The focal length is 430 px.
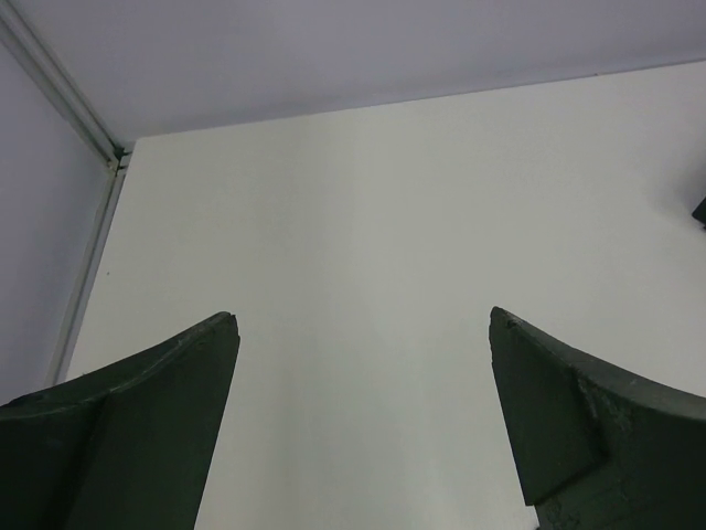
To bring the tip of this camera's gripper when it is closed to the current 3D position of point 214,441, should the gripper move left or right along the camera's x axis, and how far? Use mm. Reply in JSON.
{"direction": "left", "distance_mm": 44}

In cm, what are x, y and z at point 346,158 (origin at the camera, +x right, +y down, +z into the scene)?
(-1.6, -14.6, 58.7)

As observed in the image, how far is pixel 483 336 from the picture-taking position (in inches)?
16.80

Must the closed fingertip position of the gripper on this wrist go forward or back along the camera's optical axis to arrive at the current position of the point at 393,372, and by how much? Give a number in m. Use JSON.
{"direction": "forward", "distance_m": 0.267}

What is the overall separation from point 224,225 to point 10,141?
0.267 m

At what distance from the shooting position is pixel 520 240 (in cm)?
48.4

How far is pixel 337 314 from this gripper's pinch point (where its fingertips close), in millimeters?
311

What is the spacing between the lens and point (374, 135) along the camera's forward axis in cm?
60.7

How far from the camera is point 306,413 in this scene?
0.404 meters

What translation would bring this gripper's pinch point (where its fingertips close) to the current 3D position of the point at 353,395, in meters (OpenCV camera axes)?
(-0.006, 0.104, 0.259)

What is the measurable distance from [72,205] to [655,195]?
75.3 centimetres

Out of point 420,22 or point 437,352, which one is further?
point 420,22

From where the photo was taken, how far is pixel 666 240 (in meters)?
0.464

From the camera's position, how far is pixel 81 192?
2.023 feet

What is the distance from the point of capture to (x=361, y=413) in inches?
15.68

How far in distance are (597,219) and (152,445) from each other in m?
0.517

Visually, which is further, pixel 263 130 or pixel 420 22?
pixel 263 130

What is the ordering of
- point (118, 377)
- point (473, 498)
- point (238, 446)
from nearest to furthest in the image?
point (118, 377) < point (473, 498) < point (238, 446)

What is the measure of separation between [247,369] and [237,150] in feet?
1.102

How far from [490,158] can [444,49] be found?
18.2cm

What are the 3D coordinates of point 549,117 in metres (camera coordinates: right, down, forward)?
(0.264, -0.204, 0.591)

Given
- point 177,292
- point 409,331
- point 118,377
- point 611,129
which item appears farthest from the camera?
point 611,129

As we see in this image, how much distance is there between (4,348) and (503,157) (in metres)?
0.621

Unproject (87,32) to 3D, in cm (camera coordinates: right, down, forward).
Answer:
(-34.9, -30.0, 54.8)

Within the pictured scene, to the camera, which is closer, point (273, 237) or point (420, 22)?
point (273, 237)

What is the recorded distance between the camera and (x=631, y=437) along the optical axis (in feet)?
0.226

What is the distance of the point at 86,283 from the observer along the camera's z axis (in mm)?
543
